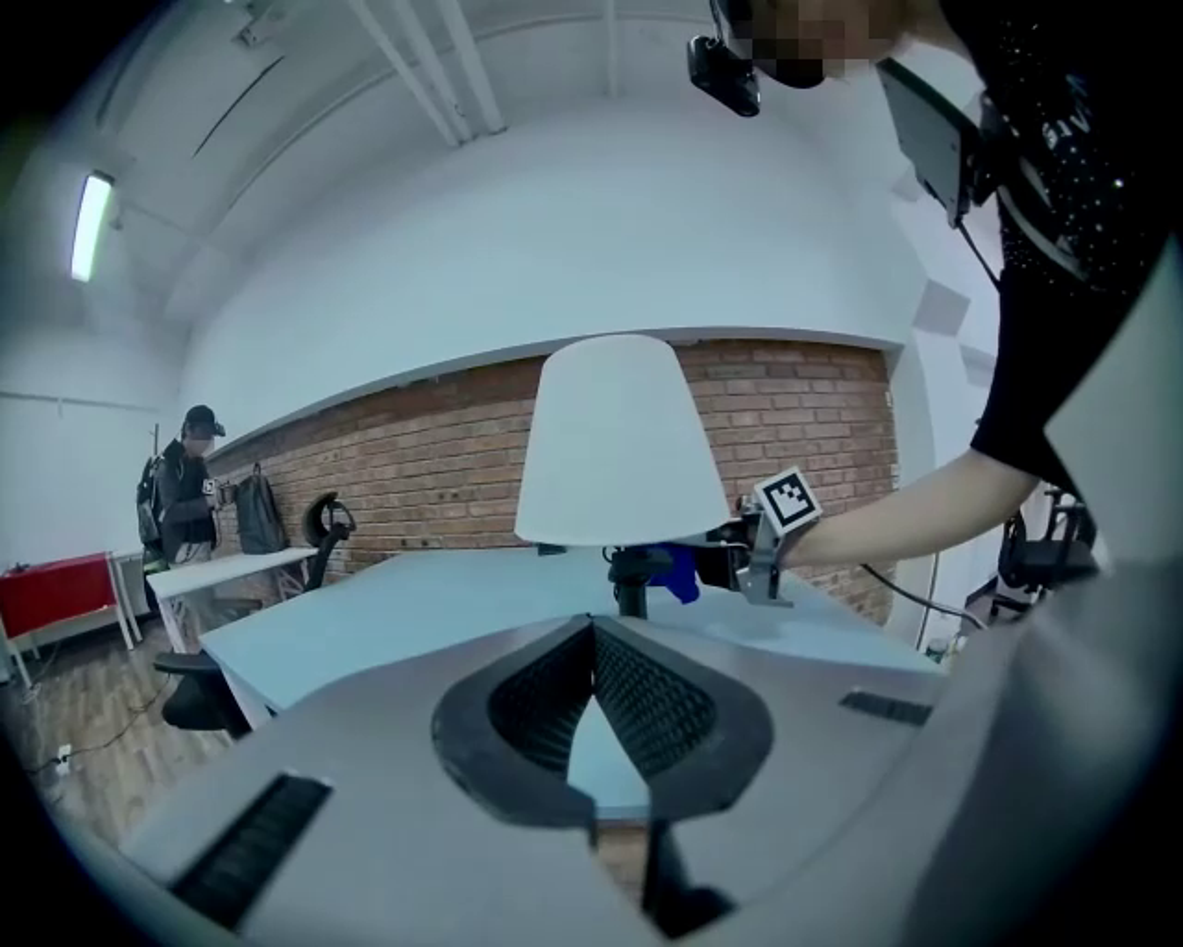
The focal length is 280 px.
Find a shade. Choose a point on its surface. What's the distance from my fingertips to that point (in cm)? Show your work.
Where the fingertips would meet: at (608, 604), depth ≈ 11.0 cm
Shade: at (618, 455), depth ≈ 21.0 cm
Forward = object depth - fingertip depth = 21.0 - 11.0 = 10.0 cm
Right of the fingertips ≈ 1.4 cm
Down from the fingertips ≈ -6.9 cm
Total distance = sqrt(forward^2 + right^2 + down^2) = sqrt(10.0^2 + 1.4^2 + (-6.9)^2) = 12.2 cm
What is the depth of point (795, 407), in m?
0.898
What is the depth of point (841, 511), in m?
0.894
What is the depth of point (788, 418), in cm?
90.3
